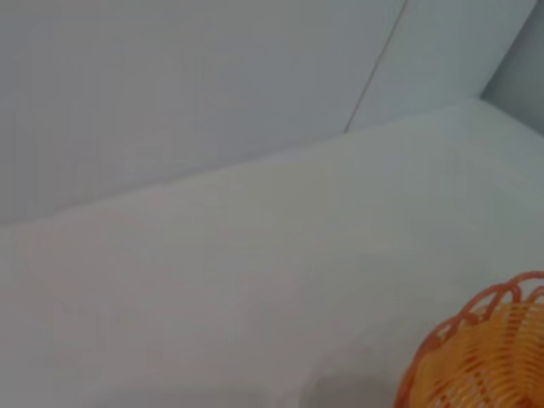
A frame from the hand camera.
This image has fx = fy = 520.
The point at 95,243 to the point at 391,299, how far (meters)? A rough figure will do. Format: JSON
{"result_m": 0.21}
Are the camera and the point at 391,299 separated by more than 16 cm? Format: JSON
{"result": true}
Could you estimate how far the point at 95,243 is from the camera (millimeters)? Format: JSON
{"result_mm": 343}
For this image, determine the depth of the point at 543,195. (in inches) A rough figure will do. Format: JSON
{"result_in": 23}
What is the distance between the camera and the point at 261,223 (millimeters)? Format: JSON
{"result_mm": 409}
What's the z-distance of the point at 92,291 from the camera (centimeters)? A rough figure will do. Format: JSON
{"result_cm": 31}
